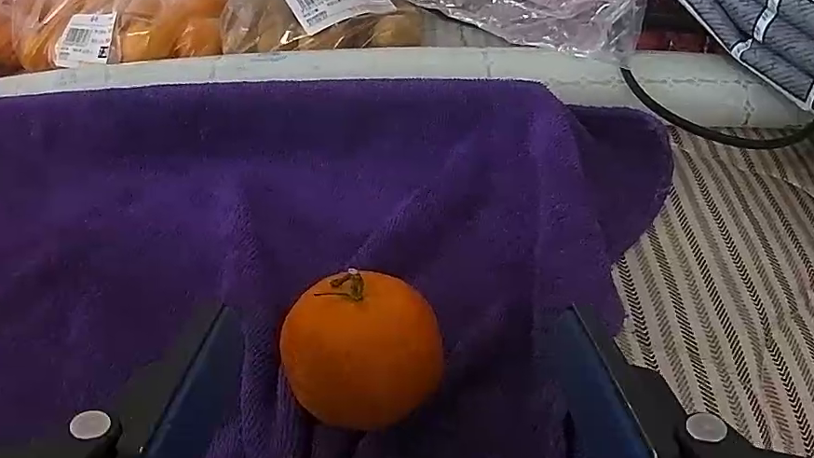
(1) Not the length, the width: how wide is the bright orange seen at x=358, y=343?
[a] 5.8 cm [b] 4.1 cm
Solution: [b]
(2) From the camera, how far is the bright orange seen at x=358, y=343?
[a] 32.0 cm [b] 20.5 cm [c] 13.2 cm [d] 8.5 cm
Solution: [c]
